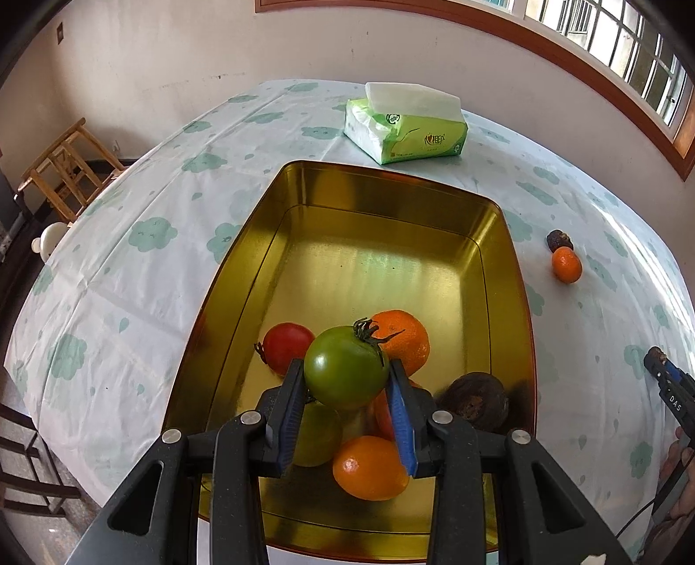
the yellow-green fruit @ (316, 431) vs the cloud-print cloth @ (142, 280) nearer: the yellow-green fruit
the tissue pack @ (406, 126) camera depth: 25.6cm
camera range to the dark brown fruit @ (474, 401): 12.5cm
